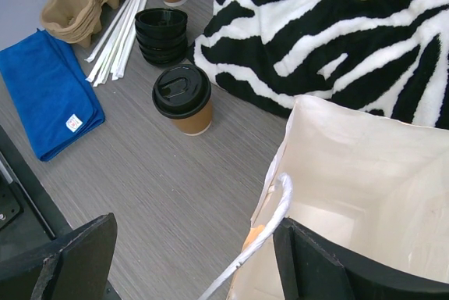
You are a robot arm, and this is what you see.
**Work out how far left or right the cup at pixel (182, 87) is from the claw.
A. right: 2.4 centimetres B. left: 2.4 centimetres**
B. left: 2.4 centimetres

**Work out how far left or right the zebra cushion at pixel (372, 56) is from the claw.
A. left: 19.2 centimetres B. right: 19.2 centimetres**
B. right: 19.2 centimetres

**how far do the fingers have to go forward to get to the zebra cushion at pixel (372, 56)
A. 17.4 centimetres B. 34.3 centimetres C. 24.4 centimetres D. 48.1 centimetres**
C. 24.4 centimetres

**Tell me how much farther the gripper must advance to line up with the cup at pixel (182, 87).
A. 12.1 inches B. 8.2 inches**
A. 12.1 inches

